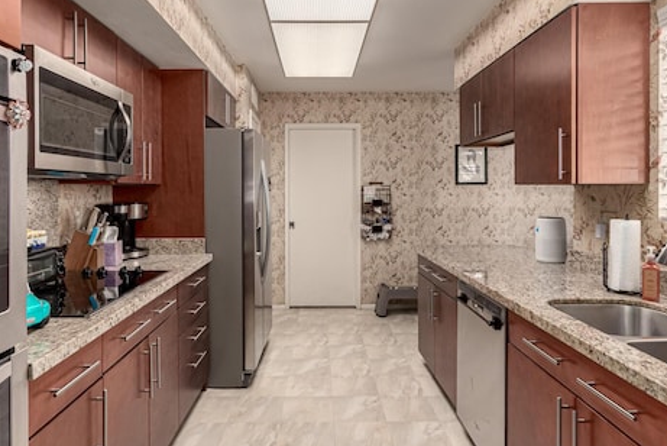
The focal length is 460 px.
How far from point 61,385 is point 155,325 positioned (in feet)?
2.51

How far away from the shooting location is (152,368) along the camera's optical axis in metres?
2.05

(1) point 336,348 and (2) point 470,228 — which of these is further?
(2) point 470,228

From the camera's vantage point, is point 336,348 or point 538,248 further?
point 336,348

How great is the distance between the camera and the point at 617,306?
1.85 metres

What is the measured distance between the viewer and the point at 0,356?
1.06 m

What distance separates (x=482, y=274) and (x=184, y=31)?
6.72ft

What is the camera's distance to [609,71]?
2035mm

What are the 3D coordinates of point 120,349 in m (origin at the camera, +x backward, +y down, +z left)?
(-1.72, 0.46, 0.79)

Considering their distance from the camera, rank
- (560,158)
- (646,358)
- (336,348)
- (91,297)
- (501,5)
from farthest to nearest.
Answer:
(336,348), (501,5), (560,158), (91,297), (646,358)

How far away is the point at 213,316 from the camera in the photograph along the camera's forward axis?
311 centimetres

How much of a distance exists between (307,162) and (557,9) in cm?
345

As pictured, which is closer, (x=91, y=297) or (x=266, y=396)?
(x=91, y=297)

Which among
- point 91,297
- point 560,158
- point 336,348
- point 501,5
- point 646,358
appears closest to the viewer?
point 646,358

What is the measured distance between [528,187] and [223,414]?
297 centimetres

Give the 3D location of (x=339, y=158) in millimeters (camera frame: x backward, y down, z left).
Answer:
(-5311, -757, -61)

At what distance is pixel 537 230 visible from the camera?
2808 millimetres

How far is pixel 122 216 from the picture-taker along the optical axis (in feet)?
9.31

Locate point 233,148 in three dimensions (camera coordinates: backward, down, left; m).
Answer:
(-3.03, -0.50, 0.67)

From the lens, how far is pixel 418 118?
5.30 metres

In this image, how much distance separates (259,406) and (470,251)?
5.85ft

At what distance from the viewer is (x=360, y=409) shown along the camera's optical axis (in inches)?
114

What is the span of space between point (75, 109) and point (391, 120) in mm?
3983
